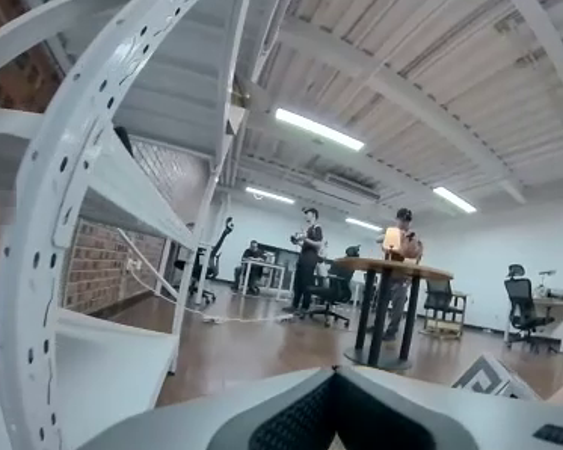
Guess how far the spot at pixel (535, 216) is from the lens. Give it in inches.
approx. 107.3 inches
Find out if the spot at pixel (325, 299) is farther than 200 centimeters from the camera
yes
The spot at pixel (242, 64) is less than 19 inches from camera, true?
no
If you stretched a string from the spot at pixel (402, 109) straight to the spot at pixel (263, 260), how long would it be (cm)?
approx. 366.2 centimeters
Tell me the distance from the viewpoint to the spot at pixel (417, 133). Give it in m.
approx. 2.930 meters
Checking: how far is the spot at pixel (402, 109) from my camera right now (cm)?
approx. 261.4 centimeters
